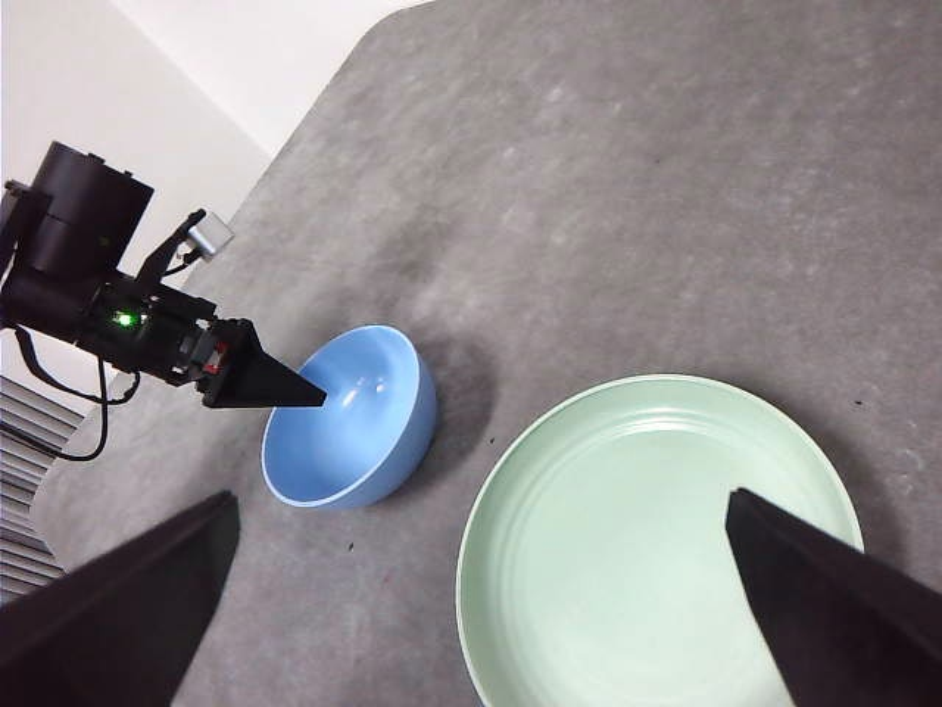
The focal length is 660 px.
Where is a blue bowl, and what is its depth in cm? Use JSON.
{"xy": [345, 452], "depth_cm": 48.4}
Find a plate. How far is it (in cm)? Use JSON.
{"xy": [599, 589], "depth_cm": 34.2}
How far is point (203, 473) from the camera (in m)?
0.584
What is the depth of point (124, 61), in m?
1.307
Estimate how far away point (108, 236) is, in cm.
40.7
